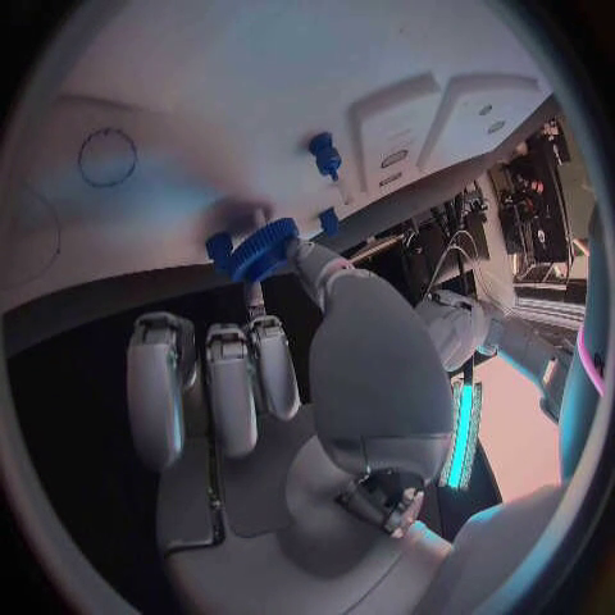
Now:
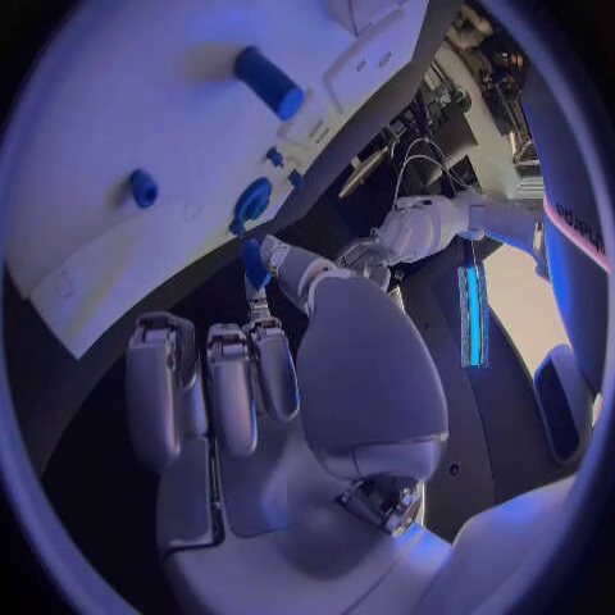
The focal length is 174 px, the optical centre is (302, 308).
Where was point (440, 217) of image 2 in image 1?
[476, 330]
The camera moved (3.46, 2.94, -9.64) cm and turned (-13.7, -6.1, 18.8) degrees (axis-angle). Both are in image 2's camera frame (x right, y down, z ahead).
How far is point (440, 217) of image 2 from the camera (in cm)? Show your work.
Same point in image 1: (476, 330)
Lens distortion: too large to triangulate
Depth ≈ 26.5 cm
